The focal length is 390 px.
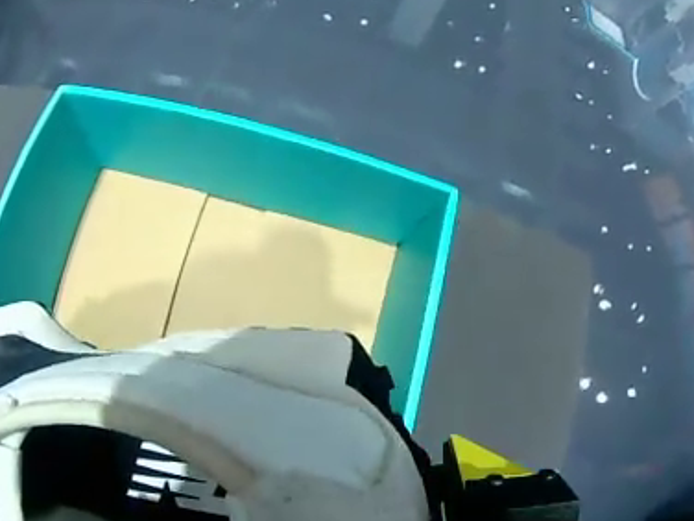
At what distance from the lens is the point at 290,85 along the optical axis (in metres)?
0.456

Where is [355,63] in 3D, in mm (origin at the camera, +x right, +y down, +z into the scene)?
(2, -264, 481)

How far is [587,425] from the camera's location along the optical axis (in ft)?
1.367

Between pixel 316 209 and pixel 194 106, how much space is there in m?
0.219

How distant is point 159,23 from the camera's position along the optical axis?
0.451m

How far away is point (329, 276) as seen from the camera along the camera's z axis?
398 millimetres

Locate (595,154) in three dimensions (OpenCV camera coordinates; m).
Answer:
(0.397, -0.187, 0.534)

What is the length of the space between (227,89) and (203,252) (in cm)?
20.9

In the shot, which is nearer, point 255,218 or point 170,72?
point 255,218

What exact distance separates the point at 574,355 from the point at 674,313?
27.2cm

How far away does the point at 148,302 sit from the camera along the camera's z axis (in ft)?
1.185

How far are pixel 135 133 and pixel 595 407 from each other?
0.625 meters

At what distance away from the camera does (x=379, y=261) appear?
0.410m

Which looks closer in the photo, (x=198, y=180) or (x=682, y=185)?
(x=198, y=180)

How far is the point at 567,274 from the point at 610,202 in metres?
0.174

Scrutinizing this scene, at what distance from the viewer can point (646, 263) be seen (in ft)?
1.657

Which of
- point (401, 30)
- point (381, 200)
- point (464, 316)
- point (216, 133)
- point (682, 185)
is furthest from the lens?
point (682, 185)

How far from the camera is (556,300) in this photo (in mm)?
450

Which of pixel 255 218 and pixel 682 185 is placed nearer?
pixel 255 218

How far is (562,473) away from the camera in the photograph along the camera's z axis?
1.294 ft

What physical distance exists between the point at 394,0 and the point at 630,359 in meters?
0.670

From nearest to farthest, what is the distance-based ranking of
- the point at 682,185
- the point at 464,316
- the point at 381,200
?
the point at 381,200, the point at 464,316, the point at 682,185

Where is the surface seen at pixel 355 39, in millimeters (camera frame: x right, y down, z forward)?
(0, -312, 493)
